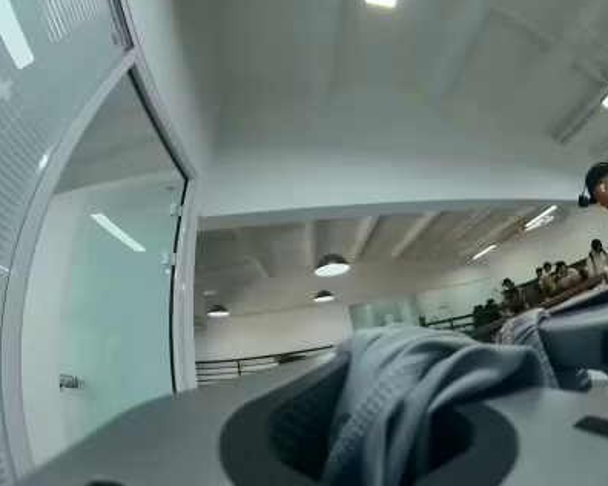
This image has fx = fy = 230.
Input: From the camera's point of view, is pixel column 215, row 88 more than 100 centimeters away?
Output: yep
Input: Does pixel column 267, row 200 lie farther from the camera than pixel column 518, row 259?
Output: nope
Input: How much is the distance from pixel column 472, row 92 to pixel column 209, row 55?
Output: 293 centimeters or so.
